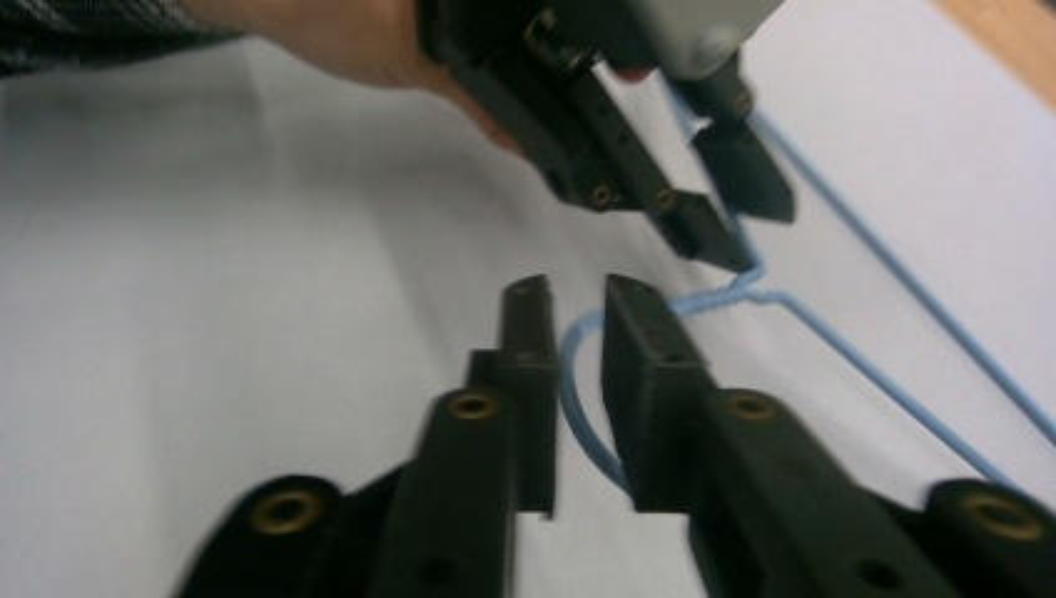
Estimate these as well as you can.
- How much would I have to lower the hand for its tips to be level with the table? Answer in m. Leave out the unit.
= 0.099
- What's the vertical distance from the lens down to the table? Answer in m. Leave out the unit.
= 0.203
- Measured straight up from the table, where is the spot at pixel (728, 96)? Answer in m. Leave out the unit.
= 0.079
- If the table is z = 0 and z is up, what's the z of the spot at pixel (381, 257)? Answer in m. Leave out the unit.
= 0.000
